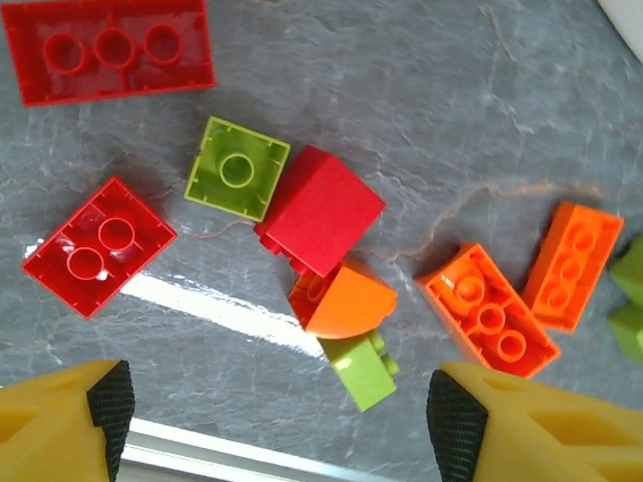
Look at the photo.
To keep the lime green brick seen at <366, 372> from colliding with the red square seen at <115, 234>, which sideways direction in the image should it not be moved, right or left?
left
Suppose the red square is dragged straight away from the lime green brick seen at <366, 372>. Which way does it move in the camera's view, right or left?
left
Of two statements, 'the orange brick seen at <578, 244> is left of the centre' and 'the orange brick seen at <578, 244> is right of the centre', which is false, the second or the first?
the first
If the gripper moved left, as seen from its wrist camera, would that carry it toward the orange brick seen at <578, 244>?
no
